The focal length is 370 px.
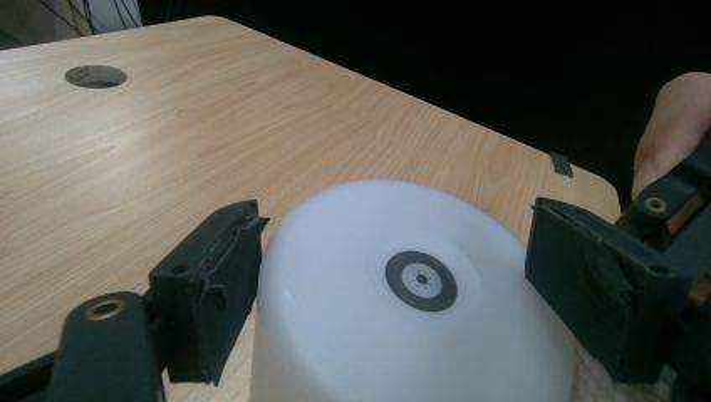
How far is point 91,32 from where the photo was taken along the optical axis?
1.321 m

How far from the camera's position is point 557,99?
0.609 meters

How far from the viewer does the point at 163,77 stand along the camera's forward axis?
14.68 inches

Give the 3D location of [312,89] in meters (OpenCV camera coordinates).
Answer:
(-0.051, -0.132, 0.428)

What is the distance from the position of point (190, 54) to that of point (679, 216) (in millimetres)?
468

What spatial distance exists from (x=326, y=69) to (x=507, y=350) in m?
0.459

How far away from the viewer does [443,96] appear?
70.2 centimetres

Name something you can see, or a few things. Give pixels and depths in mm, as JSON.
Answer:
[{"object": "white cup", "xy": [411, 302], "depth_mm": 80}]

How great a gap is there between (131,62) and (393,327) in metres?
0.427

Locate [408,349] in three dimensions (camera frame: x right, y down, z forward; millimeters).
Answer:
(10, 29, 72)

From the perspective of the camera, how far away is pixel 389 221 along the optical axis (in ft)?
0.317

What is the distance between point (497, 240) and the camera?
0.330 feet

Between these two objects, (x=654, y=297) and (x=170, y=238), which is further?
(x=170, y=238)

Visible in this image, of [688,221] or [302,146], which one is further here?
[302,146]

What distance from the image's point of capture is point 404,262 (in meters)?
0.089

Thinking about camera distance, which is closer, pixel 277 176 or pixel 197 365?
pixel 197 365

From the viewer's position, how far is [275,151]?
1.060ft
